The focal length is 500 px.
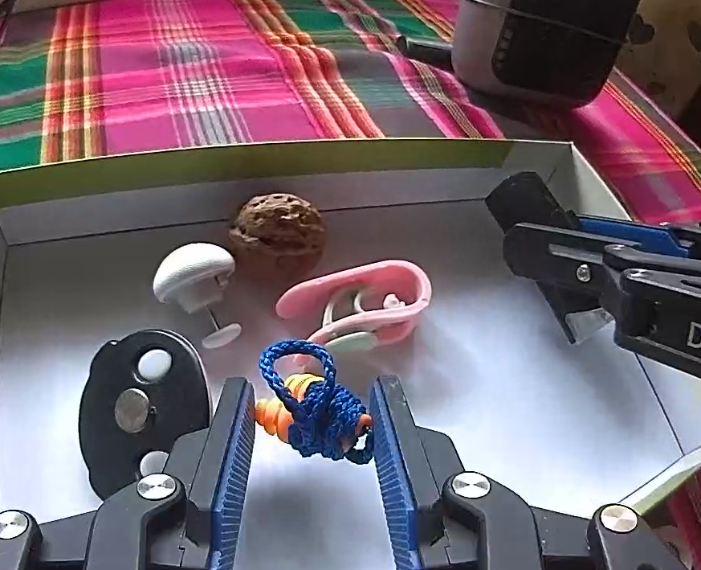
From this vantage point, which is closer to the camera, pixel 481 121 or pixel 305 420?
pixel 305 420

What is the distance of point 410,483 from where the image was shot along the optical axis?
83 mm

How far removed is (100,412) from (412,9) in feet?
1.231

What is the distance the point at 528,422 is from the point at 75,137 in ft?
0.706

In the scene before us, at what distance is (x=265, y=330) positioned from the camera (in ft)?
0.506

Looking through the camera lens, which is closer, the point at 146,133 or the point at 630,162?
the point at 146,133

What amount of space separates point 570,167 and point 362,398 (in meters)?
0.145

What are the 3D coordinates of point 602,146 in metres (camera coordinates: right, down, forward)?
(0.170, -0.090, 0.292)

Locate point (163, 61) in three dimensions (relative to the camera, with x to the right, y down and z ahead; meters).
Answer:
(-0.098, -0.119, 0.231)

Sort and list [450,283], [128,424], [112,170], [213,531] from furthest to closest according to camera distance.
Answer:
[450,283] > [112,170] > [128,424] > [213,531]

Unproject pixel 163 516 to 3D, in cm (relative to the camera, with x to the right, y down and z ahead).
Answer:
(-3.0, 3.9, 7.2)

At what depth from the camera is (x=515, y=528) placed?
0.070 metres

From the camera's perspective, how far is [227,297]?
157 mm

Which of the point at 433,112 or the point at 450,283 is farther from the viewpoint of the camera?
the point at 433,112

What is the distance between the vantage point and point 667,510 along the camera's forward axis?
149 mm

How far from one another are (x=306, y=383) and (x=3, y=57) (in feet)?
0.860

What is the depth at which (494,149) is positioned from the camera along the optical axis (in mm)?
193

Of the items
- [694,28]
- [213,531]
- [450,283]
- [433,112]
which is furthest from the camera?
[694,28]

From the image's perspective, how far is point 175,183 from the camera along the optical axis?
0.154 meters

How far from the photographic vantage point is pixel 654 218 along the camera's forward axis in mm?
258

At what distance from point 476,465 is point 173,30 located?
0.280 meters

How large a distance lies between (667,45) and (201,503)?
0.870 m

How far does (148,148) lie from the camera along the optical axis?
192mm
